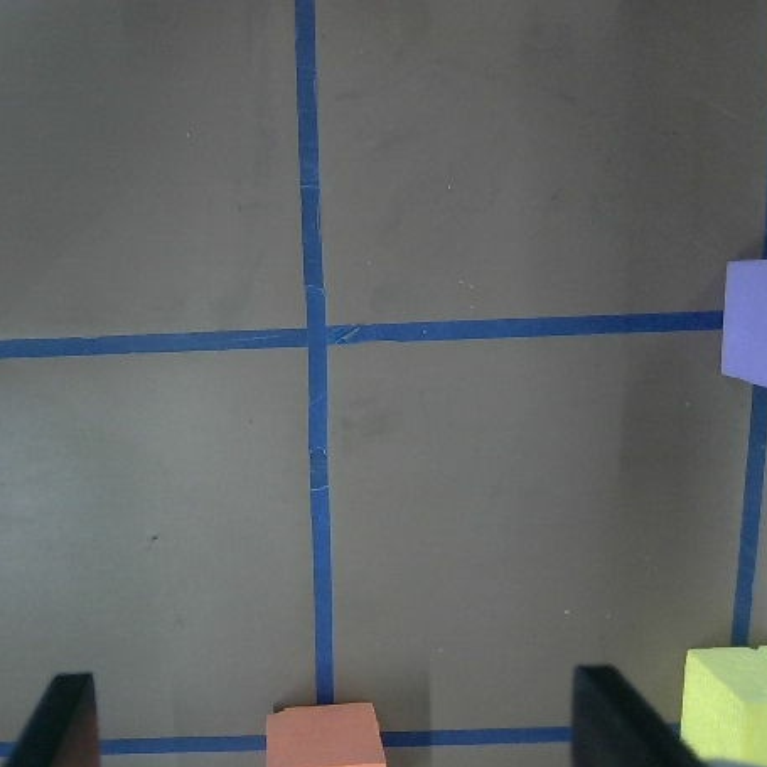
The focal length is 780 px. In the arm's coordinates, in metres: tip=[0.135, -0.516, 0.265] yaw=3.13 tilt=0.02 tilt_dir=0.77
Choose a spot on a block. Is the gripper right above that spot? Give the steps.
Block: at (326, 750)
Where the gripper would land: (302, 448)
Error right in the image ~ 0.009 m
Error up in the image ~ -0.154 m
Image right, in the arm's axes = (cos(yaw), sin(yaw)) = (cos(3.13), sin(3.13)) = (-1.000, 0.012)
Image up, in the arm's axes = (-sin(yaw), cos(yaw)) = (-0.012, -1.000)
Move = error right * image right + error up * image up = 0.009 * (-1.000, 0.012) + (-0.154) * (-0.012, -1.000) = (-0.007, 0.154) m
Target = tip + move = (0.135, -0.516) + (-0.007, 0.154) = (0.128, -0.362) m
Length of the move = sqrt((-0.007)**2 + 0.154**2) = 0.154 m
Lined up (within 0.02 m)? 0.154 >= 0.02, so no
